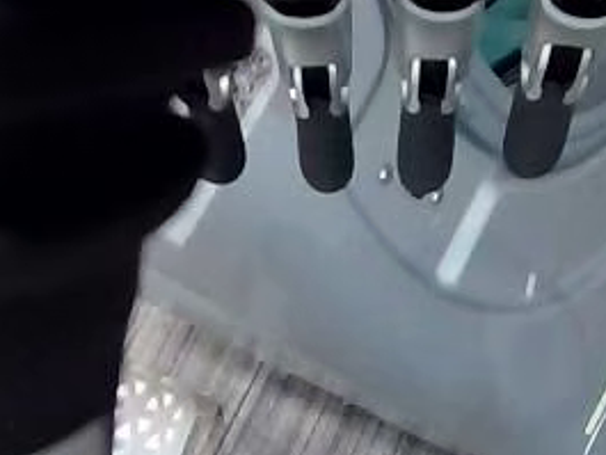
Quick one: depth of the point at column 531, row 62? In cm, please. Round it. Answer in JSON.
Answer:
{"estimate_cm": 13}
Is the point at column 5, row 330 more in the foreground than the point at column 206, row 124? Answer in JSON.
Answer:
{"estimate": true}
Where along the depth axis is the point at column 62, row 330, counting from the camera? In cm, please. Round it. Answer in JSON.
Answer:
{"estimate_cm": 6}
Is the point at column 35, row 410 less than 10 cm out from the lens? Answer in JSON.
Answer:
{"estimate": true}
